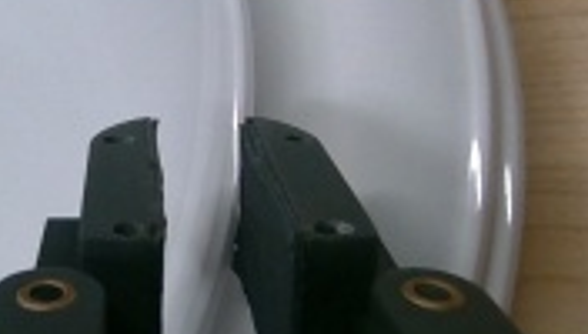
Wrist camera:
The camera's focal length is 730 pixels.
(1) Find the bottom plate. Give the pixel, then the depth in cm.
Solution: <385, 21>, 10.1 centimetres
